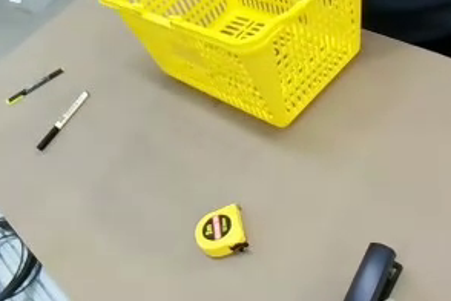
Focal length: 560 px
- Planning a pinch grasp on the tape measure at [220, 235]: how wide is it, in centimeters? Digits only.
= 6
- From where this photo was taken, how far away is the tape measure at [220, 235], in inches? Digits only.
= 26
